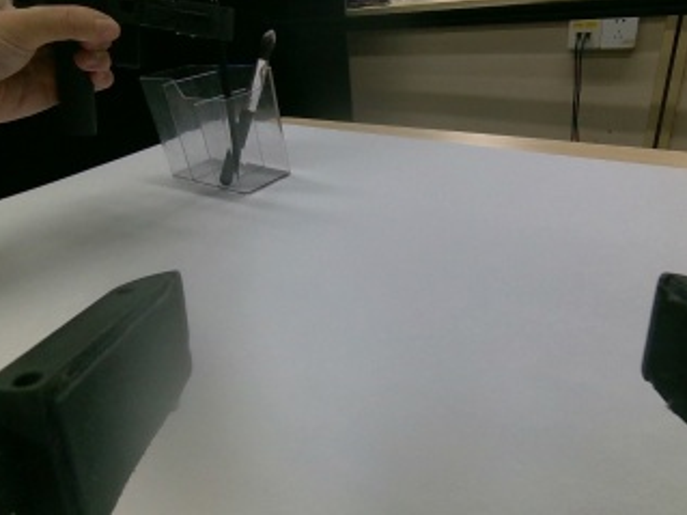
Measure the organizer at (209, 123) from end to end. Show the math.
Real size ≈ 12.2 cm
Endpoints: (204, 67), (227, 188)
Size in pixels = √((227 - 204)² + (188 - 67)²) = 123 px
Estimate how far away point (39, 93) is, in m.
0.330
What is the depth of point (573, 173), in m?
0.387
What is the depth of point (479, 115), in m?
1.560
